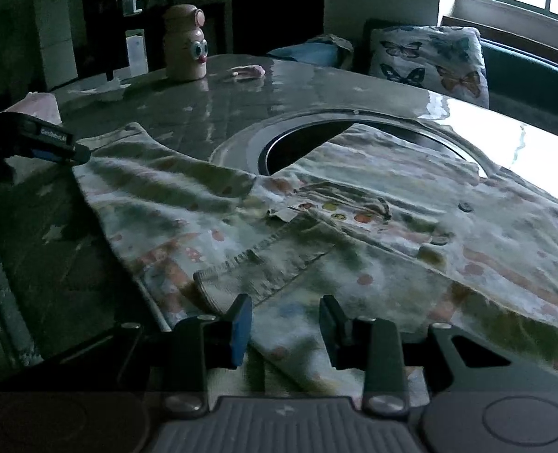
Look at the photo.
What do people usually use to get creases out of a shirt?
An iron
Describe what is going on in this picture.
A pale, patterned piece of fabric is spread across a dark, glossy tabletop in front of a black two-fingered gripper. Another black gripper-like part reaches in from the left near the far end of the fabric. Behind the table there is seating with a cushion on it.
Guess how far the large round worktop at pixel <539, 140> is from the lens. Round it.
17 inches or so.
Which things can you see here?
I can see a patterned cloth, a dark table with a round centre, black gripper parts, a pinkish bottle with a face and a butterfly-print cushion.
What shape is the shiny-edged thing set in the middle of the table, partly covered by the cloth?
Round, like a disc
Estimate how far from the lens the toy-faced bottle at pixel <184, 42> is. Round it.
About 22 inches.
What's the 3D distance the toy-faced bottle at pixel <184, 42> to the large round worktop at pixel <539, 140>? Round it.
I'd say 25 inches.
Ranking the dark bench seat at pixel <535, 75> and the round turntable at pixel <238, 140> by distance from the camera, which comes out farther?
The dark bench seat is more distant.
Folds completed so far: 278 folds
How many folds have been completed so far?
So far, 278 folds have been completed.
